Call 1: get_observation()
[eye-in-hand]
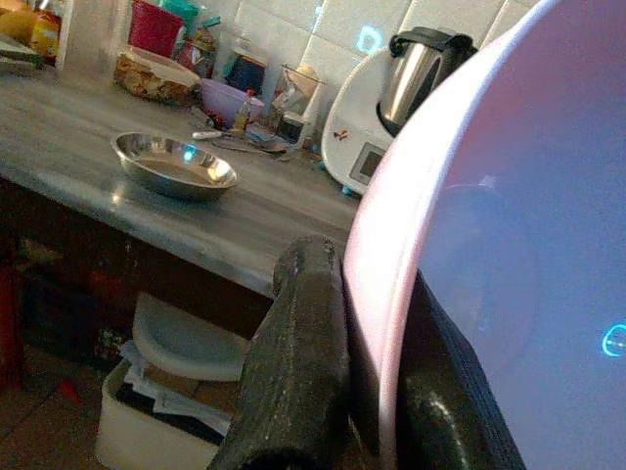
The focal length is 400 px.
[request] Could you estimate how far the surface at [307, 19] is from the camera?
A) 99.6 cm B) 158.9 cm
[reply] A) 99.6 cm
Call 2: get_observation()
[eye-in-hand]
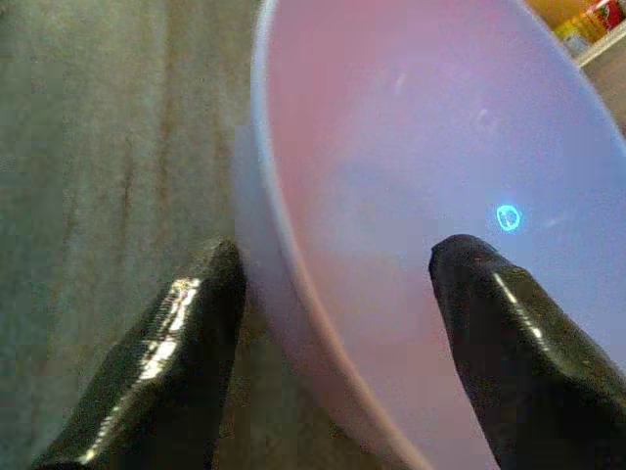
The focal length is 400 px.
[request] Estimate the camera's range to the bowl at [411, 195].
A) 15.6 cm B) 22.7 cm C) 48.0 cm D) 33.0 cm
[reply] A) 15.6 cm
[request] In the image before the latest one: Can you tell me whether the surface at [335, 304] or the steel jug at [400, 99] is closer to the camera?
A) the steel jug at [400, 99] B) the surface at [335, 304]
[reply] B) the surface at [335, 304]
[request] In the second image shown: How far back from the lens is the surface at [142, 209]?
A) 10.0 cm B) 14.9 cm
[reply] A) 10.0 cm
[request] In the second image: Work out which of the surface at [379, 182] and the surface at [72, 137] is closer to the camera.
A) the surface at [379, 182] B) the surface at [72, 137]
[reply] B) the surface at [72, 137]
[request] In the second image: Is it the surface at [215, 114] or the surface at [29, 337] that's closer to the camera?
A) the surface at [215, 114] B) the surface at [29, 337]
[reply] B) the surface at [29, 337]
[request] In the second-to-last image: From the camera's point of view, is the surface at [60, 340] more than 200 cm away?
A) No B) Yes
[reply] A) No
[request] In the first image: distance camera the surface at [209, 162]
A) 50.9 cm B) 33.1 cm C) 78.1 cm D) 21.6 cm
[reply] A) 50.9 cm
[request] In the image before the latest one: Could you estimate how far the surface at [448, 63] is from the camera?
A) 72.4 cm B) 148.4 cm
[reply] A) 72.4 cm
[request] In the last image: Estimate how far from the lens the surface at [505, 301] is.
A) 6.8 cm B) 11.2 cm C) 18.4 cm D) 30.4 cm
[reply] A) 6.8 cm
